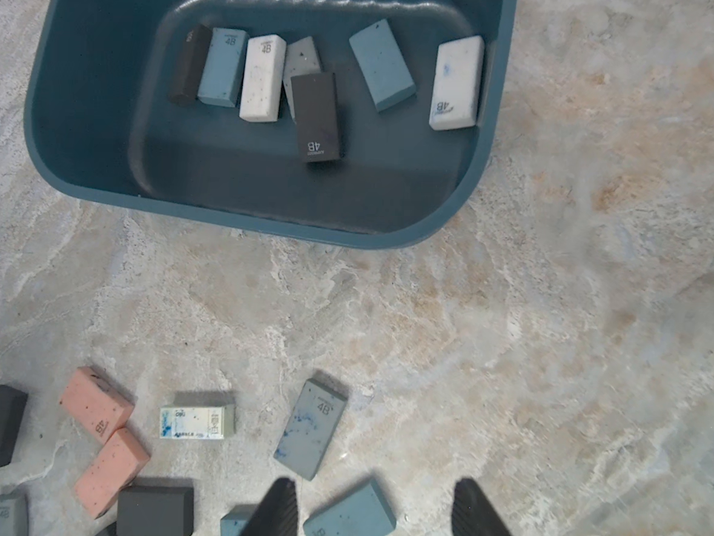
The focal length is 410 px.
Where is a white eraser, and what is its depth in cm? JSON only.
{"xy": [462, 53], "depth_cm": 22.3}
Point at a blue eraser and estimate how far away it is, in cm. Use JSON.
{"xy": [373, 43], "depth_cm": 23.9}
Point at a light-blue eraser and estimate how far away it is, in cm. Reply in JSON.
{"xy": [220, 85], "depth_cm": 25.6}
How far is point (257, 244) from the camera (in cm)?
25.3
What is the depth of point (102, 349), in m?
0.27
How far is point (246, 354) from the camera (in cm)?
24.5
